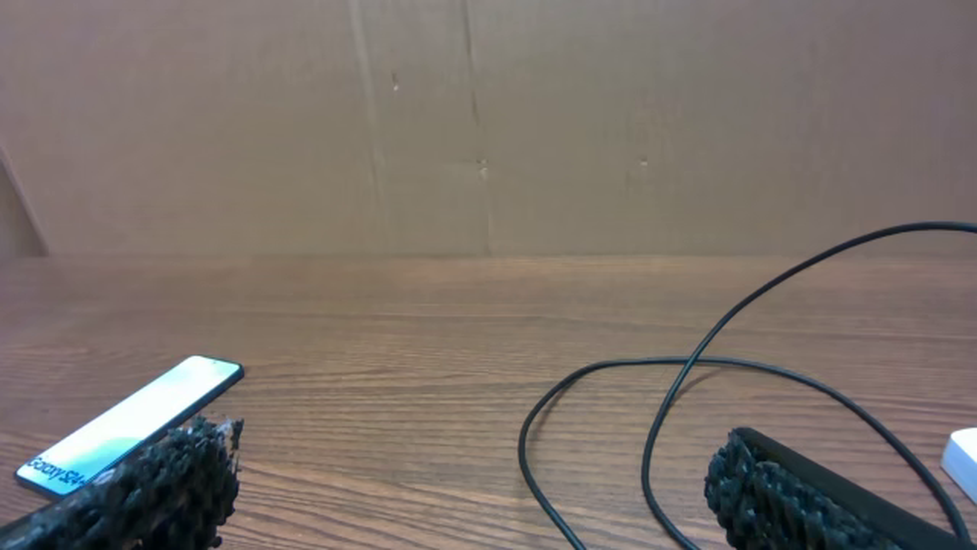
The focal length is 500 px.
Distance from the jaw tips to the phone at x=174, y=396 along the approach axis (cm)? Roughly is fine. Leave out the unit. 27
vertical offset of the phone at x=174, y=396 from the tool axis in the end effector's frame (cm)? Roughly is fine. 21 down
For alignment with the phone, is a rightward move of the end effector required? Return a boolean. False
